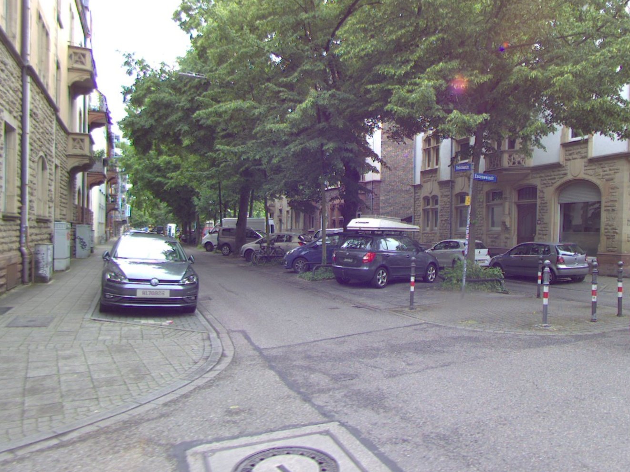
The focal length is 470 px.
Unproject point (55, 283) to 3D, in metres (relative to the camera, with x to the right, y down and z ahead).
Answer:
(-6.40, 1.14, 11.84)

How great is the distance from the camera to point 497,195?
78.7 ft

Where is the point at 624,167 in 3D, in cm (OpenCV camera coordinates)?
(1186, -252, 1753)

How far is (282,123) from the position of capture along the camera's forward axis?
12655 mm

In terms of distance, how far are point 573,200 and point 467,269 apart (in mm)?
13070

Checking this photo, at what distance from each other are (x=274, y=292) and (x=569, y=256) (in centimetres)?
1095

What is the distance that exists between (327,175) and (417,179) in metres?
16.7

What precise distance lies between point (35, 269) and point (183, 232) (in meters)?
42.1

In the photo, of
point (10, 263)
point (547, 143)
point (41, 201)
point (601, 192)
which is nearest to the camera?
point (10, 263)

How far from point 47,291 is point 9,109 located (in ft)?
14.5

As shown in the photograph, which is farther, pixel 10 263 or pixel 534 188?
pixel 534 188

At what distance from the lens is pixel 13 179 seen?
11.9m

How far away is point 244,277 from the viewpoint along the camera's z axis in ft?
48.9

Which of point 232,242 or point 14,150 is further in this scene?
point 232,242

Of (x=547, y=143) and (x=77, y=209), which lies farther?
(x=77, y=209)

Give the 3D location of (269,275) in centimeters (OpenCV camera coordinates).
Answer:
(-146, 122, 1527)

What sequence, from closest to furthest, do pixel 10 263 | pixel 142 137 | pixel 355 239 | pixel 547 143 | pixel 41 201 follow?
pixel 10 263 → pixel 355 239 → pixel 41 201 → pixel 547 143 → pixel 142 137

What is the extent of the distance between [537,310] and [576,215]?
53.7ft

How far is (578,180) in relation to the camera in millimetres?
19563

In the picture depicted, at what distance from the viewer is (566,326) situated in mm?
7347

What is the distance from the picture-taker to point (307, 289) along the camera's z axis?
473 inches

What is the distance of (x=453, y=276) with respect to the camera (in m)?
12.4

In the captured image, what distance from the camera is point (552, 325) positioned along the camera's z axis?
7.34m
